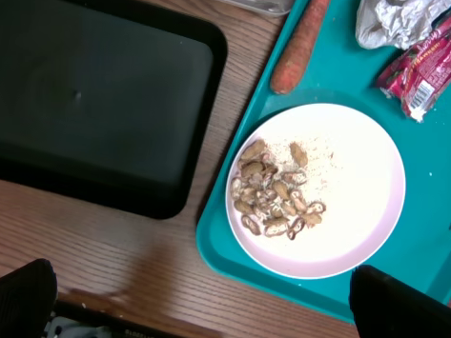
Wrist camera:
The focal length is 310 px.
How far into the scene is the red crinkled snack wrapper at x=418, y=75, counting from the camera? Use cm. Return JSON.
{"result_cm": 29.0}
How far should the end effector advance along its axis to be level with the black tray at x=60, y=84? Use cm. Return JSON.
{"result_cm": 24.0}
How far apart are the jaw tips and the plate at x=354, y=169? Use cm. Return JSON.
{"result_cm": 28.3}
In image space from the wrist cam, does the gripper go up or down toward the red crinkled snack wrapper at x=418, y=75? Return JSON.
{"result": "up"}
Operator question: how far should I jog the arm left/right and up/down to center on the black tray at x=60, y=84? Use cm. Return JSON. Positive means right and down.
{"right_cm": -14.2, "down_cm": -1.2}
